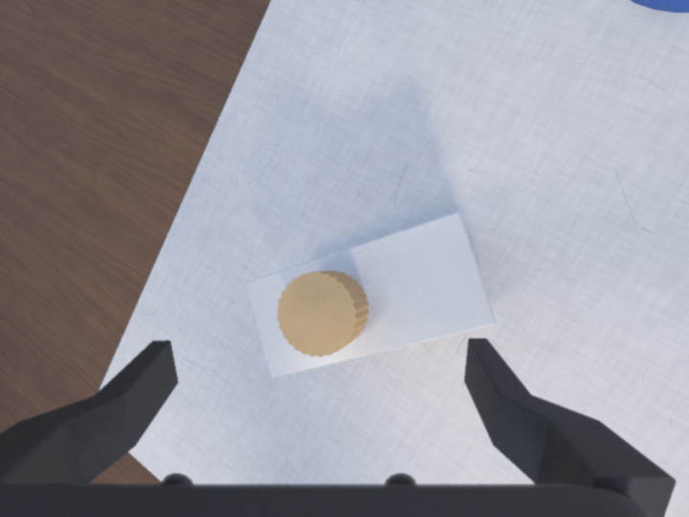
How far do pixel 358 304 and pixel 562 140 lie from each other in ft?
0.477

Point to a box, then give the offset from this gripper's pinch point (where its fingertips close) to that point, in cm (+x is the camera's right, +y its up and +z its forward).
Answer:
(398, 287), offset (3.1, 1.8, 5.4)

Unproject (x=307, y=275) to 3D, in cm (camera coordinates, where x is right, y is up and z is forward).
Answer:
(-1.5, -0.7, 15.9)

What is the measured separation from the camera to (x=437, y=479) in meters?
0.226

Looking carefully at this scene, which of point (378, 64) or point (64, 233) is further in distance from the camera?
point (64, 233)

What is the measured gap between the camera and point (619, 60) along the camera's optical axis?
0.198m

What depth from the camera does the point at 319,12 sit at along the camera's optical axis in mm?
248

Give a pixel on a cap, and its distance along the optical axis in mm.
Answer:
[322, 312], 157 mm

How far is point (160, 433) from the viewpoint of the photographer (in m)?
0.288

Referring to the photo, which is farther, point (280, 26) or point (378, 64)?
point (280, 26)

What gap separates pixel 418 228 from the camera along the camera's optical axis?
16.6cm

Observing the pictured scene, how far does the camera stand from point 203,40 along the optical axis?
101.9 cm

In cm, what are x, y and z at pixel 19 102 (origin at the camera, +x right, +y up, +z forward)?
(-104.0, 49.8, 123.4)

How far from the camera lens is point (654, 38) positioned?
0.633 ft

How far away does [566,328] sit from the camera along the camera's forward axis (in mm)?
205

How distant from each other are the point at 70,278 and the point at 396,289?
1.314m

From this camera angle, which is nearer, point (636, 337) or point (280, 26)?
point (636, 337)

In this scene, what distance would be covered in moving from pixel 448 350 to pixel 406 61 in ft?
0.568

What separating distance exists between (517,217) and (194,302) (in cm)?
22.0
